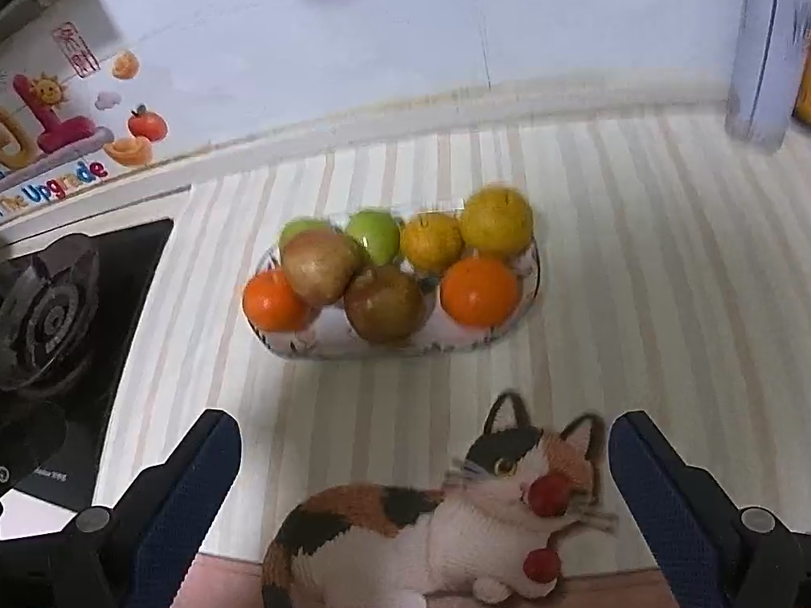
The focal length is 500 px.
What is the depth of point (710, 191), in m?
0.450
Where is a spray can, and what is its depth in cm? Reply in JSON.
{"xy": [780, 2], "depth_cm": 31.8}
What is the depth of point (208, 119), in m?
0.575
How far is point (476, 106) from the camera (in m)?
0.550
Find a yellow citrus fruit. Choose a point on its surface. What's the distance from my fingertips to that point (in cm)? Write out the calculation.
Where the fingertips would meet: pixel (426, 415), depth ≈ 12.9 cm
Yellow citrus fruit: pixel (495, 216), depth ≈ 39.8 cm
Forward = object depth - fingertip depth = 39.8 - 12.9 = 26.9 cm
Right of the fingertips ≈ 5.8 cm
Down from the fingertips ≈ -8.7 cm
Total distance = sqrt(forward^2 + right^2 + down^2) = sqrt(26.9^2 + 5.8^2 + (-8.7)^2) = 28.9 cm
